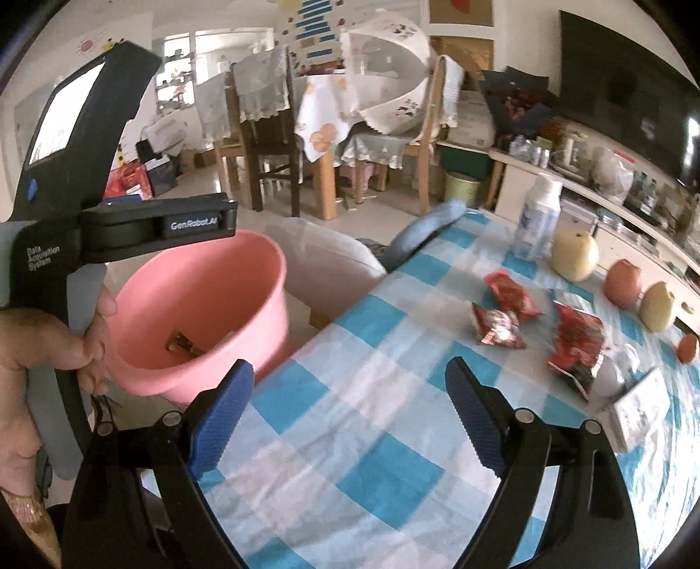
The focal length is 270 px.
farther from camera (point x=533, y=226 vs point x=508, y=391) = point x=533, y=226
farther from camera (point x=419, y=428 vs point x=300, y=243) = point x=300, y=243
farther from camera (point x=309, y=300 vs point x=154, y=247) = point x=309, y=300
d(point x=533, y=226, point x=154, y=247) (meters) = 0.42
